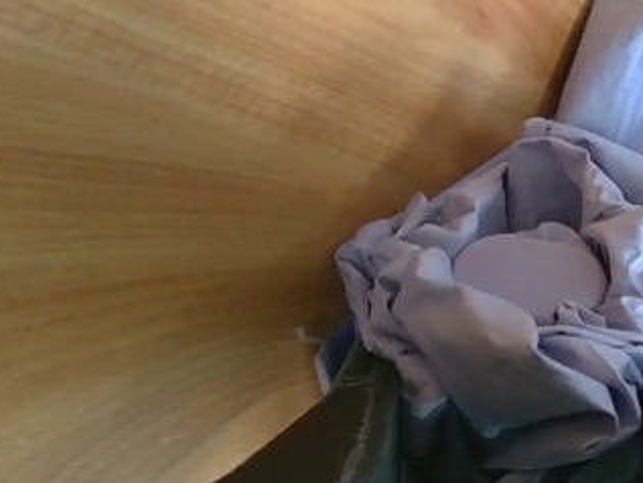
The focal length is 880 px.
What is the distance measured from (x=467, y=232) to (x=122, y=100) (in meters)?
0.057

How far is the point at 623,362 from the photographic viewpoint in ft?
0.373

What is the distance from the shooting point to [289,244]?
137 mm

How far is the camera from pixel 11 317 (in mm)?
109

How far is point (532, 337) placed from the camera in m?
0.113

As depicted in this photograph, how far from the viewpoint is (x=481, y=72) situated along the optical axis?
0.157 meters

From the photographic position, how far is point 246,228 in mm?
129

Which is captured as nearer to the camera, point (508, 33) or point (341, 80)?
point (341, 80)

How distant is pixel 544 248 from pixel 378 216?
0.031 m

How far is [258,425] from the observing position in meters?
0.148

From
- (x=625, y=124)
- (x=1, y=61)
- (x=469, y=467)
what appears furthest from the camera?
(x=625, y=124)

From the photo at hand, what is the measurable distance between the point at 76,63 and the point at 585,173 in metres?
0.079

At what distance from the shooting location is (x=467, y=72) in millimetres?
153

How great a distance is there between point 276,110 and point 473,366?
0.145 ft

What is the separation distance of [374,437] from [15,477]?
1.87 inches

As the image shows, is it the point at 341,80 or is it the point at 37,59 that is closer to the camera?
the point at 37,59

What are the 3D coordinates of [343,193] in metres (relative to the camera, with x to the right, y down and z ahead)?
(0.004, -0.008, 0.142)

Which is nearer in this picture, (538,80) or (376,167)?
(376,167)

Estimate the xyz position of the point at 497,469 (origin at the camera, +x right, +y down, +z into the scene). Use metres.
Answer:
(0.025, 0.032, 0.121)

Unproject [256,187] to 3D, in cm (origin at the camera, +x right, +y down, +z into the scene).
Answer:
(-0.8, -0.8, 12.8)

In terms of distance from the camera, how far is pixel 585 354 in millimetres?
113

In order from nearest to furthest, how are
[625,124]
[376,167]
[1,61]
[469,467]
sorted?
[1,61], [469,467], [376,167], [625,124]
